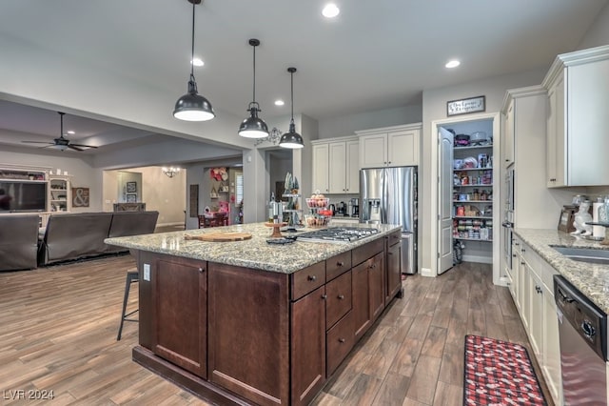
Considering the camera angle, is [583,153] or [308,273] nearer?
[308,273]

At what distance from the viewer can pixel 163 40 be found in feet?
9.98

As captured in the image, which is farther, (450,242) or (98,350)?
(450,242)

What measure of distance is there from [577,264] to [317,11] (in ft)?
8.67

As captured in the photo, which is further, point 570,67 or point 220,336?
point 570,67

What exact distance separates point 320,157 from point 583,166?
404 cm

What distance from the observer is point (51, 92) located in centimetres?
320

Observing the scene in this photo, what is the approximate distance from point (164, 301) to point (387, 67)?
3.60 meters

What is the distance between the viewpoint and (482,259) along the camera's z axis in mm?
5484

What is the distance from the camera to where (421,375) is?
2033 mm

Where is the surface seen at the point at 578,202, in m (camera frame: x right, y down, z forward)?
(2.45, 0.00, 2.62)

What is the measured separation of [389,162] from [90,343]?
14.8ft

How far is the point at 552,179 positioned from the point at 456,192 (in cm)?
288

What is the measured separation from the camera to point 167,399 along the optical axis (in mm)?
1795

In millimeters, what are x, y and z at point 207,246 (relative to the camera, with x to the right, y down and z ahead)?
(-656, 294, 1987)

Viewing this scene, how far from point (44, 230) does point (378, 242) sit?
21.0 feet

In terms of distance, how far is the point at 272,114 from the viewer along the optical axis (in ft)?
18.9

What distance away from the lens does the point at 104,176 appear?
10336mm

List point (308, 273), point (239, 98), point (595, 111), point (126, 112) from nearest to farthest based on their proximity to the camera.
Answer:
point (308, 273)
point (595, 111)
point (126, 112)
point (239, 98)

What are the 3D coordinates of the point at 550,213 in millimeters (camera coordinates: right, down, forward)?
(2535, 113, 3014)

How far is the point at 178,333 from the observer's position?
1953 mm

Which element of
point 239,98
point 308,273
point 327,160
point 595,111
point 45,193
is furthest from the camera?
point 45,193

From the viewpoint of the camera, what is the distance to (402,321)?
2902 millimetres
